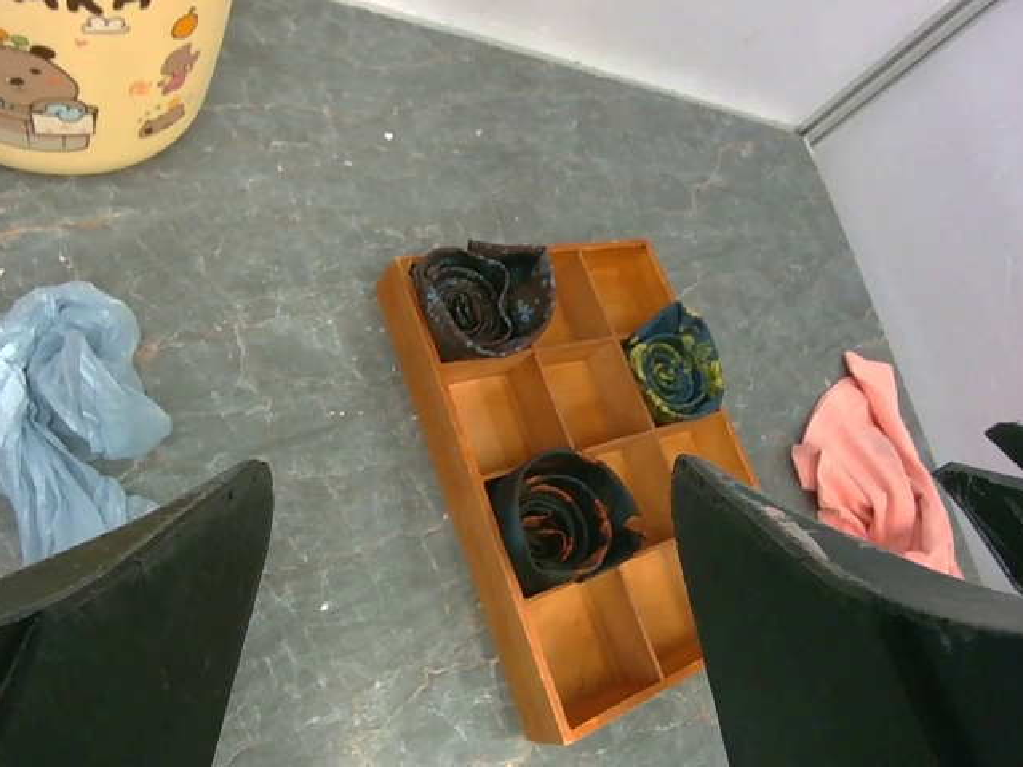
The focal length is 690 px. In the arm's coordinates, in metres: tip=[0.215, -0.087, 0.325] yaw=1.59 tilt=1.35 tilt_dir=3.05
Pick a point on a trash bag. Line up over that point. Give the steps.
Trash bag: pixel (35, 406)
Going straight down, the gripper lands at: (242, 625)
Error right in the image ≈ -0.126 m
Error up in the image ≈ 0.098 m
Image right, in the arm's axes = (cos(yaw), sin(yaw)) = (cos(1.59), sin(1.59)) = (-0.019, 1.000)
Image up, in the arm's axes = (-sin(yaw), cos(yaw)) = (-1.000, -0.019)
Move = error right × image right + error up × image up = -0.126 × (-0.019, 1.000) + 0.098 × (-1.000, -0.019) = (-0.096, -0.128) m
New position = tip + move = (0.215, -0.087) + (-0.096, -0.128) = (0.119, -0.215) m
Distance to move = √((-0.096)² + (-0.128)²) = 0.160 m
Lined up before moving (within 0.02 m)? 0.160 ≥ 0.02, so no
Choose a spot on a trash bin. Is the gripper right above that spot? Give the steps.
Trash bin: pixel (55, 83)
Going straight down, the gripper lands at: (242, 625)
Error right in the image ≈ -0.151 m
Error up in the image ≈ 0.263 m
Image right, in the arm's axes = (cos(yaw), sin(yaw)) = (cos(1.59), sin(1.59)) = (-0.019, 1.000)
Image up, in the arm's axes = (-sin(yaw), cos(yaw)) = (-1.000, -0.019)
Move = error right × image right + error up × image up = -0.151 × (-0.019, 1.000) + 0.263 × (-1.000, -0.019) = (-0.260, -0.156) m
New position = tip + move = (0.215, -0.087) + (-0.260, -0.156) = (-0.045, -0.243) m
Distance to move = √((-0.260)² + (-0.156)²) = 0.303 m
Lined up (within 0.02 m)? 0.303 ≥ 0.02, so no
